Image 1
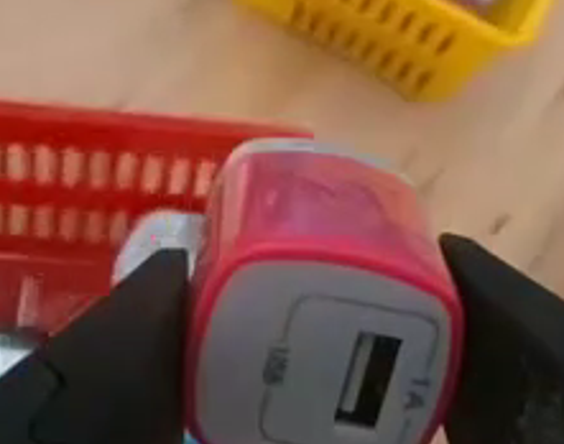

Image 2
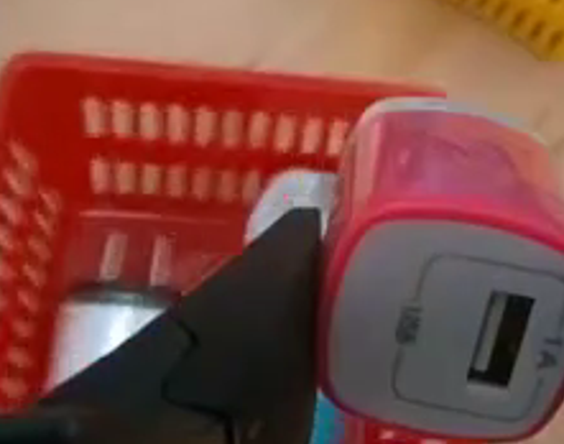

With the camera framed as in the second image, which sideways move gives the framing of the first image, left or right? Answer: right
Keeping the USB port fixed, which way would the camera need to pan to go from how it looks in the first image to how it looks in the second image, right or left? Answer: left
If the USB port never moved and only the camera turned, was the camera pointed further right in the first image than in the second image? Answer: yes
